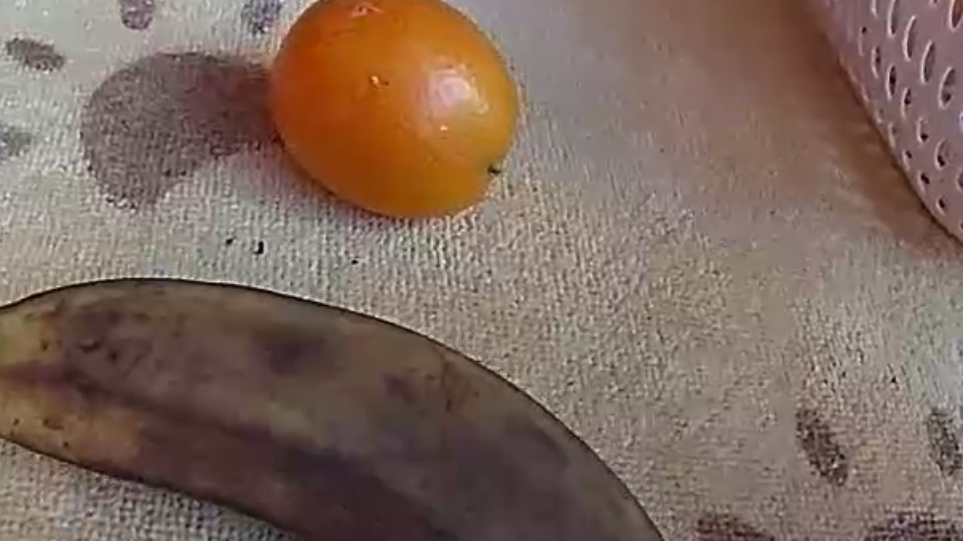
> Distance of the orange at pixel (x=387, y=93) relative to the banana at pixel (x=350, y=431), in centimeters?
approx. 5.9 cm
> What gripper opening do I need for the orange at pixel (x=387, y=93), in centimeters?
approx. 4.0 cm
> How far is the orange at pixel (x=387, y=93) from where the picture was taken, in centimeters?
approx. 14.8 cm
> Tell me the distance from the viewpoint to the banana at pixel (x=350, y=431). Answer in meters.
approx. 0.115 m
